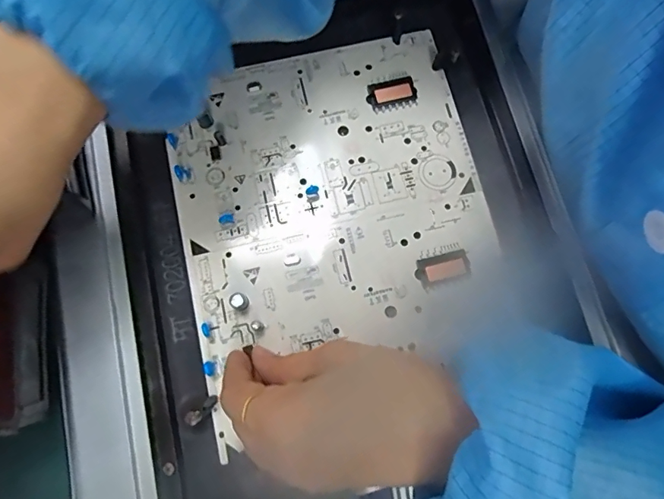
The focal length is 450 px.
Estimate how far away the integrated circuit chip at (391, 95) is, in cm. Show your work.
Edges: (366, 100), (416, 88)
True span ≈ 3.7 cm
Apparent span = √((416 - 366)² + (100 - 88)²) = 51 px
Depth = focal length × true span / apparent span = 450 × 3.7 / 51 = 32.6 cm
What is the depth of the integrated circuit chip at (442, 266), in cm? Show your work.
Edges: (415, 276), (469, 261)
True span ≈ 3.7 cm
Apparent span = √((469 - 415)² + (276 - 261)²) = 56 px
Depth = focal length × true span / apparent span = 450 × 3.7 / 56 = 29.7 cm
